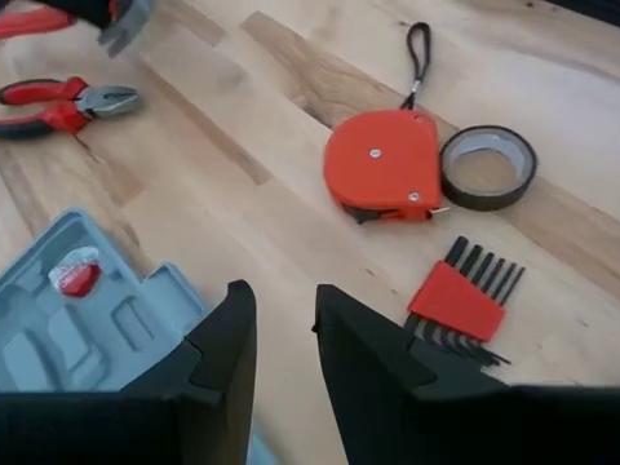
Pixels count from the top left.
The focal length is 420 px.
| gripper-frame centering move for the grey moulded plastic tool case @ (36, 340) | Left by 13.9 cm and down by 9.2 cm. |
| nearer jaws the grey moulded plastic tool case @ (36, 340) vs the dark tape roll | The dark tape roll. |
